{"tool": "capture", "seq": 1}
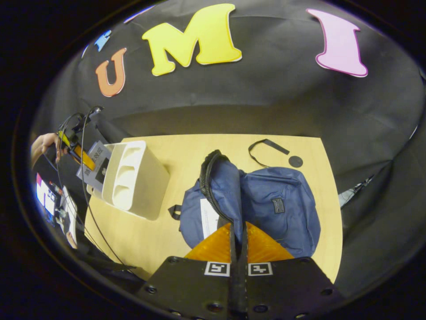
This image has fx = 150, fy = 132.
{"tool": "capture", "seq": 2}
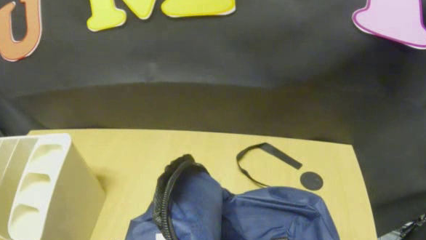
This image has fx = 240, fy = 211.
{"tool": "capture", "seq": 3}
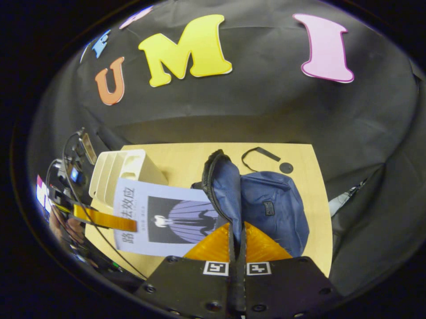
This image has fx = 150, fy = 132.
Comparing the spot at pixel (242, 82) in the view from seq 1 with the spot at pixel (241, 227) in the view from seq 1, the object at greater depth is the spot at pixel (242, 82) in the view from seq 1.
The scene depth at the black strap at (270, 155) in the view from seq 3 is 54.8 cm.
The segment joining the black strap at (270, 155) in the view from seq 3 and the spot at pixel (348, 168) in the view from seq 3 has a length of 44.5 cm.
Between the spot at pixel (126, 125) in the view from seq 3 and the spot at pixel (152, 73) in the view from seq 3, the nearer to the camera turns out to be the spot at pixel (152, 73) in the view from seq 3.
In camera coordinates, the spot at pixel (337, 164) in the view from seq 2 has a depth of 51.8 cm.
